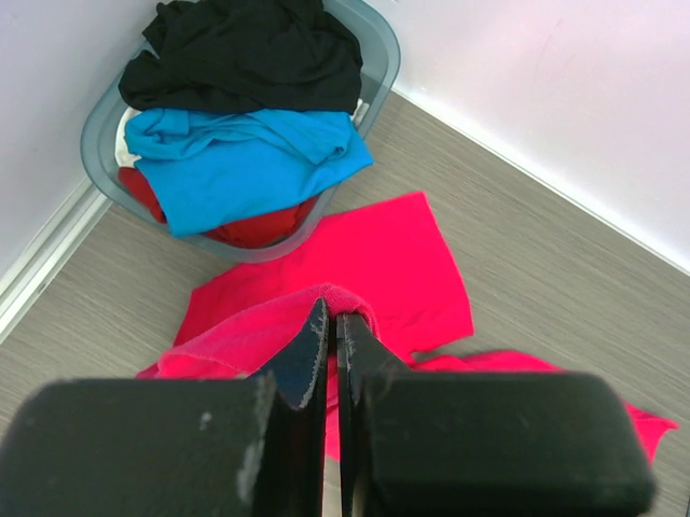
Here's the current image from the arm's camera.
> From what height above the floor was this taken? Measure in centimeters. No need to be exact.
The camera is at 49 centimeters.
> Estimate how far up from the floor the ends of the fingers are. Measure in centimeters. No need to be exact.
The tips are 34 centimeters up.
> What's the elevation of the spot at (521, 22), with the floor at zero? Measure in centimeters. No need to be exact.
Its height is 17 centimeters.
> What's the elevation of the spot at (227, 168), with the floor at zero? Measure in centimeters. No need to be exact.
Its height is 9 centimeters.
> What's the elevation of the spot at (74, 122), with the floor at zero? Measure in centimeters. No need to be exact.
It's 5 centimeters up.
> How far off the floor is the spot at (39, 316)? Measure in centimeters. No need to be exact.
Its height is 0 centimeters.
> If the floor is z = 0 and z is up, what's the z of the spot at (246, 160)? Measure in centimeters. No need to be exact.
It's 9 centimeters up.
